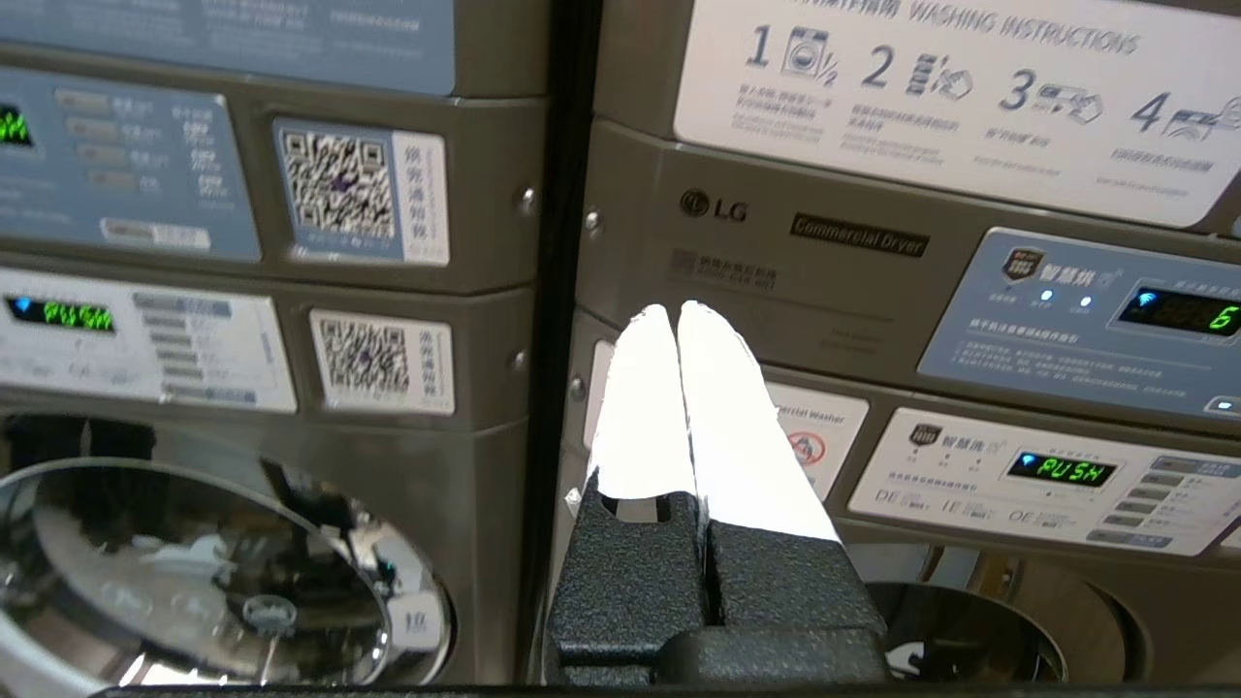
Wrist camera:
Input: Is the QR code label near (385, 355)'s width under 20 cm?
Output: Yes
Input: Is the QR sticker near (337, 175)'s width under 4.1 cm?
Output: No
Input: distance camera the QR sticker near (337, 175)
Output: About 0.381 m from the camera.
